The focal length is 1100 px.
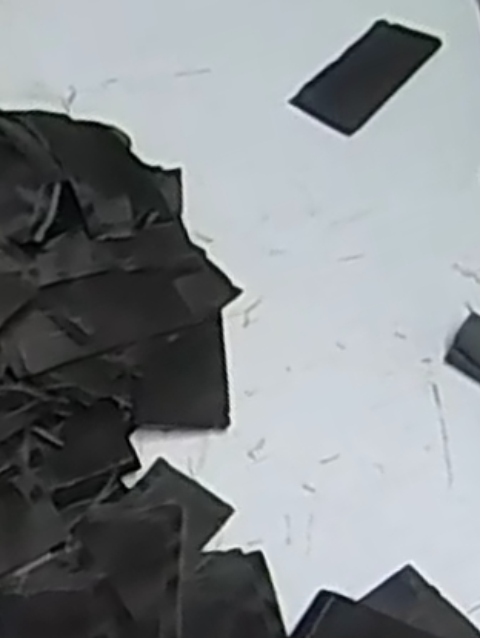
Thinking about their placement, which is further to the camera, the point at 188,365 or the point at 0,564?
the point at 188,365

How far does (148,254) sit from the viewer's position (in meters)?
0.685

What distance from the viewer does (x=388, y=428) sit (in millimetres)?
633

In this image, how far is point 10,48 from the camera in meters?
0.843

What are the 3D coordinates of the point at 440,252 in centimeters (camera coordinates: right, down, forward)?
(13.0, -4.2, 70.9)

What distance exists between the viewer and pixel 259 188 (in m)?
0.751

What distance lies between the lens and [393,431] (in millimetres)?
632

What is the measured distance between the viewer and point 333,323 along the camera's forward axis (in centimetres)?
68.3

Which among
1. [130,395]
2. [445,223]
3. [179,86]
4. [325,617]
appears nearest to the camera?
[325,617]

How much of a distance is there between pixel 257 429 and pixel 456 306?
149 mm

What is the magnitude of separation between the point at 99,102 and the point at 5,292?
0.245m

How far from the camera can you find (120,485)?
0.609m

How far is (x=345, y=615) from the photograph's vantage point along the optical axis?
55.5 centimetres

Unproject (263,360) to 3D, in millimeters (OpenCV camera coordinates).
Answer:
(15, 25, 667)

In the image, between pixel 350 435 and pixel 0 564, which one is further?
pixel 350 435

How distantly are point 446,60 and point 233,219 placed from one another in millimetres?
209

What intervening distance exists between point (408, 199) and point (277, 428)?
0.641ft

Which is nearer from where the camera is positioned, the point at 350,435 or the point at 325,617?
the point at 325,617

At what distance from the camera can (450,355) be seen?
65.5 cm

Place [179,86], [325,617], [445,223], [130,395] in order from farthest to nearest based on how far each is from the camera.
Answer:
[179,86] → [445,223] → [130,395] → [325,617]

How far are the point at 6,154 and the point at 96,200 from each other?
0.059 metres

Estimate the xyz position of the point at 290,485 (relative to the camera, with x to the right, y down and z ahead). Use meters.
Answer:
(0.028, 0.094, 0.613)

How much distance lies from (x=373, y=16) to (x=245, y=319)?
296 mm
